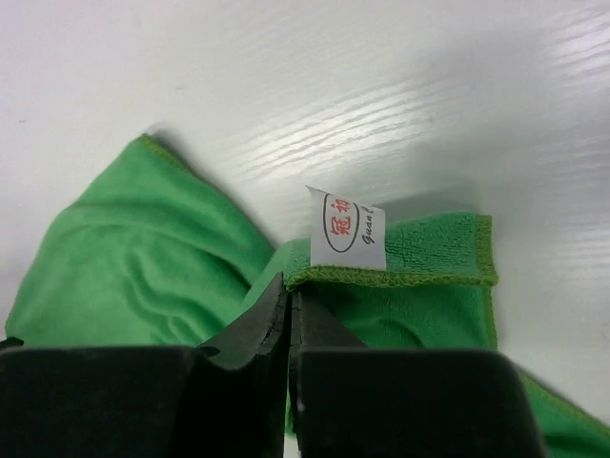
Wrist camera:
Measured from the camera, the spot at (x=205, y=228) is 21.2cm away.
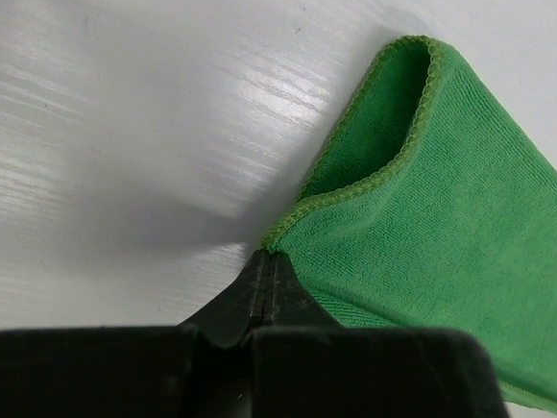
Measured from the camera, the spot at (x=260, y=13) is 12.6cm away.
